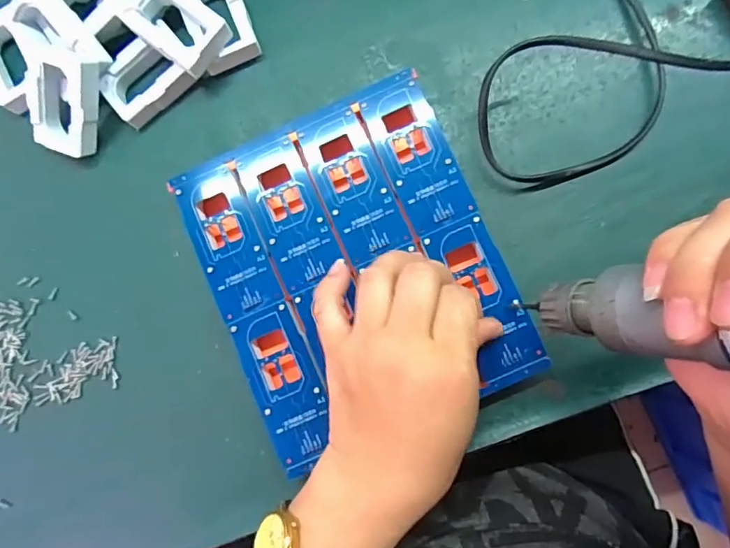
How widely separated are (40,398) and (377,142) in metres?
0.265

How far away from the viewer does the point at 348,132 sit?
29.6cm

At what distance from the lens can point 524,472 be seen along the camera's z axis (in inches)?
13.95

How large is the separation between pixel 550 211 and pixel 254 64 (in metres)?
0.212

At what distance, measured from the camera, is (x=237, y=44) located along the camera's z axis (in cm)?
31.5

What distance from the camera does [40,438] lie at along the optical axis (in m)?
0.320

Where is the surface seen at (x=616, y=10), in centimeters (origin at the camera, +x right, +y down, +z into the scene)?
(15.4, -16.2, 30.9)

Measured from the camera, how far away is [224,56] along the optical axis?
31.5 centimetres

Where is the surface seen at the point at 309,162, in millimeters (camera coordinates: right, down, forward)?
(-32, -65, 296)

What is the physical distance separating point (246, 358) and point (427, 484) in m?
0.123

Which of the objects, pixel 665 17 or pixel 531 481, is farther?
pixel 531 481

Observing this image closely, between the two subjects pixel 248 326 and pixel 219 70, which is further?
pixel 219 70

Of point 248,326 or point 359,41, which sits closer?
point 248,326

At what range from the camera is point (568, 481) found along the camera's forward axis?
14.16 inches

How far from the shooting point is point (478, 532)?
0.956 ft

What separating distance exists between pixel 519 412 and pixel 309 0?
0.952ft

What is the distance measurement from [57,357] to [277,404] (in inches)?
5.97

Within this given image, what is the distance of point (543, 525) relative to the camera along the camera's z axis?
0.993 feet

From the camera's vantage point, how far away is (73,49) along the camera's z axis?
1.004 feet

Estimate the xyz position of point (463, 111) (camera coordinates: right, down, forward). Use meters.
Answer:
(0.061, -0.101, 0.313)

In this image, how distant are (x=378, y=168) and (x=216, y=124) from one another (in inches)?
4.81
